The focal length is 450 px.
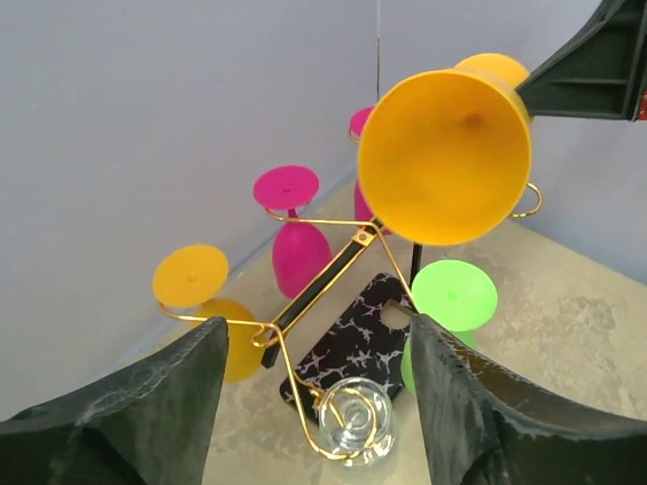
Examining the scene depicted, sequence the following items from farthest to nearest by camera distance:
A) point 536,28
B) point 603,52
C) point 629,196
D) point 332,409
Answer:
point 629,196
point 536,28
point 332,409
point 603,52

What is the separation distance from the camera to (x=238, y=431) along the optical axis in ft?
2.020

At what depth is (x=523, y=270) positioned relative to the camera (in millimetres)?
749

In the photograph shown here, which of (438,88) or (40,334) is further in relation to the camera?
(40,334)

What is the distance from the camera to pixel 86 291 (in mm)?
610

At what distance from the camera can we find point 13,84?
44.5 centimetres

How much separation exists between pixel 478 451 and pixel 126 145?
1.897 ft

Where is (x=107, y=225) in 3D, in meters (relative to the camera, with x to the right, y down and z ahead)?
(-0.281, -0.022, 0.591)

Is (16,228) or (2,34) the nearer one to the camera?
(2,34)

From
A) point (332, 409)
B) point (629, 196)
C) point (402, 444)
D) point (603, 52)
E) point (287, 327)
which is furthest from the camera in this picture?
point (629, 196)

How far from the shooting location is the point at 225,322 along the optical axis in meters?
0.147

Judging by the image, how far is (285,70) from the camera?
701 mm

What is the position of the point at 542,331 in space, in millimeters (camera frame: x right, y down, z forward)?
(339, 139, 672)

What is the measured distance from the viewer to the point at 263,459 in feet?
1.935

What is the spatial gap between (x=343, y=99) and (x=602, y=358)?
61.8 centimetres

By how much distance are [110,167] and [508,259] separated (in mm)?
634

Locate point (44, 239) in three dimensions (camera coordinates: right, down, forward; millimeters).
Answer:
(-329, -4, 536)

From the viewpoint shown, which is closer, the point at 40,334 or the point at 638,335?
the point at 40,334

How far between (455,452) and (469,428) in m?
0.013

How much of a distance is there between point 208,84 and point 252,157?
0.153 metres

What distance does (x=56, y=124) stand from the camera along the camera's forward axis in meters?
0.490

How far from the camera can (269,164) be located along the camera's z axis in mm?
775

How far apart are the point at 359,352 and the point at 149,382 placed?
0.589 m
